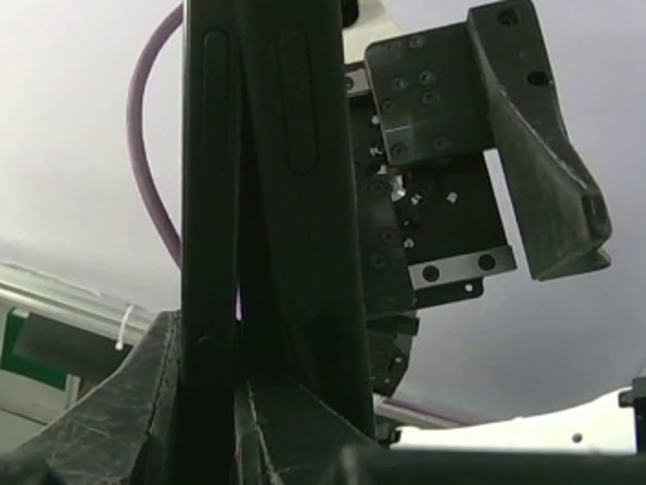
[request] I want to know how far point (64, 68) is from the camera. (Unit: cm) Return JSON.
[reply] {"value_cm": 68.4}
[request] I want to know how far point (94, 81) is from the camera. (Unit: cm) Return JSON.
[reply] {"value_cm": 68.7}
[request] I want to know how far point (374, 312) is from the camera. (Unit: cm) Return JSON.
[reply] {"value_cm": 26.2}
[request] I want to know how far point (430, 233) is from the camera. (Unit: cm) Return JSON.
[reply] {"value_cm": 27.8}
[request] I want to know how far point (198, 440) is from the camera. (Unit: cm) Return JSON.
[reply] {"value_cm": 10.6}
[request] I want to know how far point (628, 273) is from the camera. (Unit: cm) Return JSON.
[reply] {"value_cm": 74.6}
